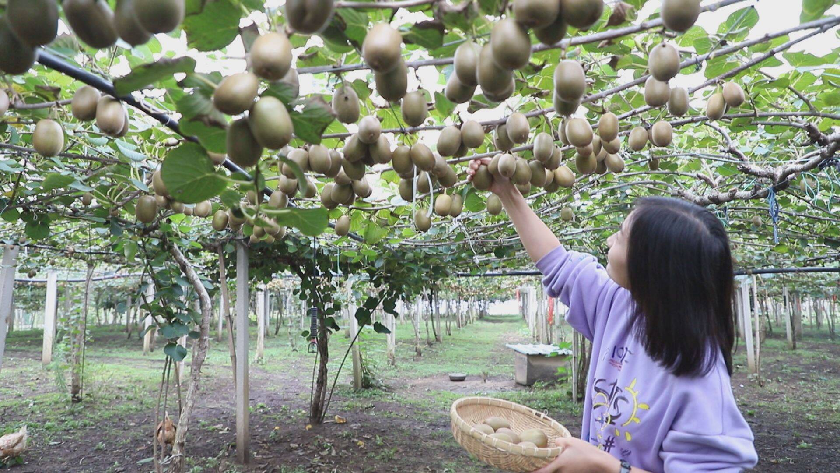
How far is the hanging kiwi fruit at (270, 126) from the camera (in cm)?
61.7
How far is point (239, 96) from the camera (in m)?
0.60
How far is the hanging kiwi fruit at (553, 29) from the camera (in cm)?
63.9
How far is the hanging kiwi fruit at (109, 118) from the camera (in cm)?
90.7
